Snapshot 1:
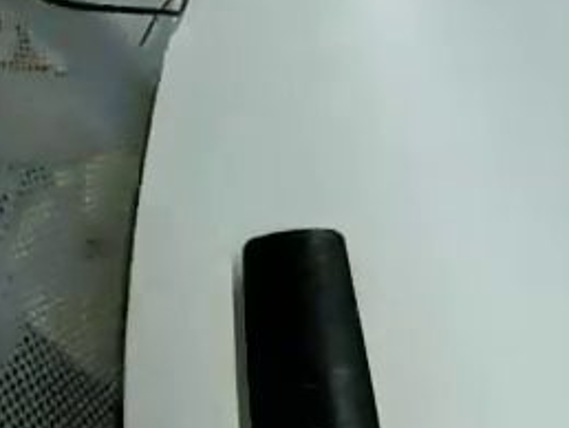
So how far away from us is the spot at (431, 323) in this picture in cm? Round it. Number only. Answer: 15
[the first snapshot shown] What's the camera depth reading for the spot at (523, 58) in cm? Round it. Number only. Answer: 26
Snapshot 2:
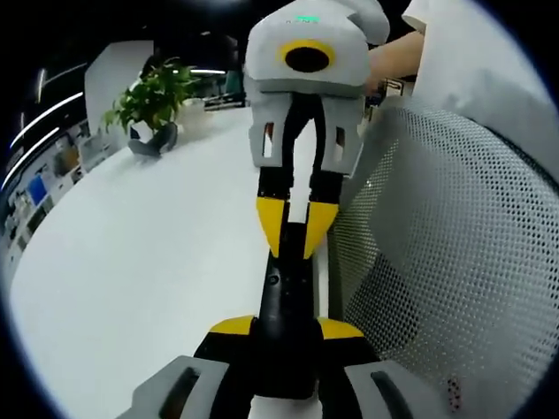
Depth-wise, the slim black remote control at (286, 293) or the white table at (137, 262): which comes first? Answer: slim black remote control
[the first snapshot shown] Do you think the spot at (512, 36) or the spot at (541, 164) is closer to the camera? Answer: spot at (541, 164)
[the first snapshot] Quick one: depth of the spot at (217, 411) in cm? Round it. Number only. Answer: 14
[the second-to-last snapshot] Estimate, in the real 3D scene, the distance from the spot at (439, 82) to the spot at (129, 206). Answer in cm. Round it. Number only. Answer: 18
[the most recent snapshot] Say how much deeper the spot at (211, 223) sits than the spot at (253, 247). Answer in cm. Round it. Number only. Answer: 3
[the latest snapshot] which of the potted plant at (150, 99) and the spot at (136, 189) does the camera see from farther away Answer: potted plant at (150, 99)
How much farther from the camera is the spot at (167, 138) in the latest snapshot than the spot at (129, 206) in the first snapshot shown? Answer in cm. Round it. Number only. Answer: 27
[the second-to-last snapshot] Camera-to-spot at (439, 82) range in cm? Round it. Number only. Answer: 24
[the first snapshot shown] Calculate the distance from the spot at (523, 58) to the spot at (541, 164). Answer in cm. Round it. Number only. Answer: 10
